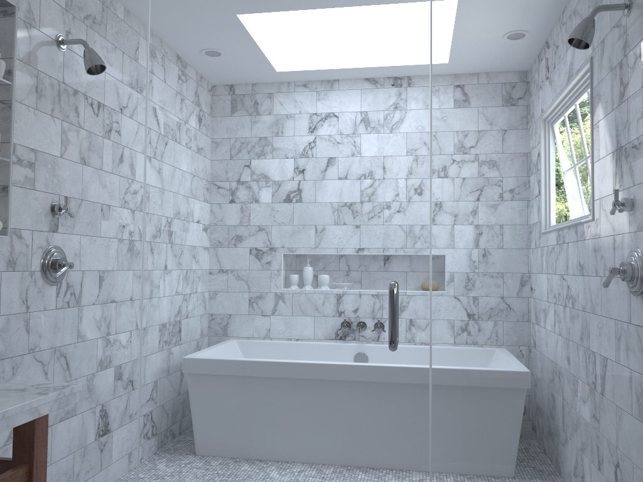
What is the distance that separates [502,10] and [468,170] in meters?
1.68

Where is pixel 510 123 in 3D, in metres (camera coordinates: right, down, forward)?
(2.11, -1.32, 6.24)

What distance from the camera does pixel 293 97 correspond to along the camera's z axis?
21.4ft

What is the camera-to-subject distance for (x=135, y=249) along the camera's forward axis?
5.05m

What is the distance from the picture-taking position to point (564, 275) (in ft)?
16.2

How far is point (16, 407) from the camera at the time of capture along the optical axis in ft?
4.20

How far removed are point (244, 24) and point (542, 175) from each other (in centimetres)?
352

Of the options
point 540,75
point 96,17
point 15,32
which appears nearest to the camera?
point 15,32

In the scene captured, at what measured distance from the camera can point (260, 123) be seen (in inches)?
254

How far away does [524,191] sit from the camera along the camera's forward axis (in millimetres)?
5968

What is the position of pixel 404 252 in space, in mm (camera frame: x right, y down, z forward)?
(851, 120, 5741)

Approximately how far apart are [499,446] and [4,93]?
17.0ft

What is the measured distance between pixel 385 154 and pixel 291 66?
4.99 feet

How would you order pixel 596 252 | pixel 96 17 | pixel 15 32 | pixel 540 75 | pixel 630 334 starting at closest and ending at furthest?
pixel 630 334 < pixel 596 252 < pixel 15 32 < pixel 96 17 < pixel 540 75

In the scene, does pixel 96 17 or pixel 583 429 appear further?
pixel 96 17

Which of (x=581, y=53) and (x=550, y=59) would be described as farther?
(x=550, y=59)

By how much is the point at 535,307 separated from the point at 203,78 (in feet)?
14.6

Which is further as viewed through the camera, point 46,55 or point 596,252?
point 46,55

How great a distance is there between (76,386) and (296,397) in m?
3.15

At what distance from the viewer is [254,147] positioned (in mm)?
6357

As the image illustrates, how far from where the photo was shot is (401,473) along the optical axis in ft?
13.8

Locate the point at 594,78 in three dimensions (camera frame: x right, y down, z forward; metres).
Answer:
(2.53, -1.51, 5.16)

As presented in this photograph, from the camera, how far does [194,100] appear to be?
6340 mm
